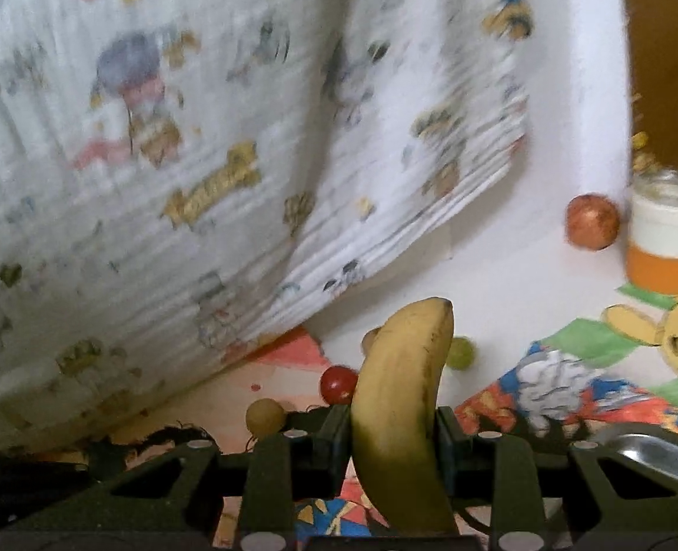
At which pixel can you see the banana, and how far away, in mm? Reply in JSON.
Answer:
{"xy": [402, 412], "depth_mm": 123}

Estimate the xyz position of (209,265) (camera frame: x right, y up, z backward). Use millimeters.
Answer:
(-85, 7, -280)

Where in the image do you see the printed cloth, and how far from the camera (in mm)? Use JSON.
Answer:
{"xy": [182, 141], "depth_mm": 246}

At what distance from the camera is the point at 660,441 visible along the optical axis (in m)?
0.189

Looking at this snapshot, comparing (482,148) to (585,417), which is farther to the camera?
(482,148)

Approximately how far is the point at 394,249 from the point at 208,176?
157mm

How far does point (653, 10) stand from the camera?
0.303 metres

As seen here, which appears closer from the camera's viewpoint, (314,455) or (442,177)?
(314,455)

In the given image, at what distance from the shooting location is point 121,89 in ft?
0.715

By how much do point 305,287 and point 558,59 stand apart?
371mm

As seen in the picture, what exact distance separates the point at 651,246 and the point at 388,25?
291mm

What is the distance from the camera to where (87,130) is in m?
0.217

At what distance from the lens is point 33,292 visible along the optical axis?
23.0 cm

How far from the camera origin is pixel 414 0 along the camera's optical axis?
0.945 feet

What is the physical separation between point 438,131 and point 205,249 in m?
0.190

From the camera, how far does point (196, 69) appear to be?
0.766ft

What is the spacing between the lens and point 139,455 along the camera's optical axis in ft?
0.931

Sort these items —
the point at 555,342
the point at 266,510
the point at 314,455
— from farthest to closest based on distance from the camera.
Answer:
the point at 555,342, the point at 314,455, the point at 266,510

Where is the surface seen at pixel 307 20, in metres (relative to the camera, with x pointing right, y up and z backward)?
(-0.025, 0.166, -0.253)
